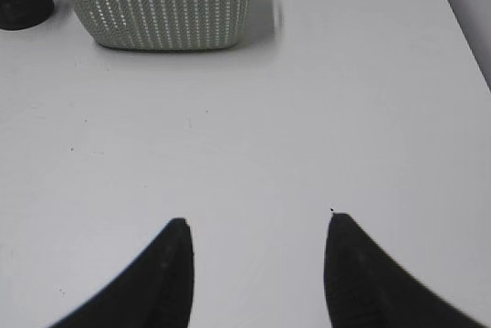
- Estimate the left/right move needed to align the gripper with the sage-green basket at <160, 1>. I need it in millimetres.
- 94 millimetres left
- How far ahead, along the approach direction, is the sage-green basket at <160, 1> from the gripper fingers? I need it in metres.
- 0.373 metres
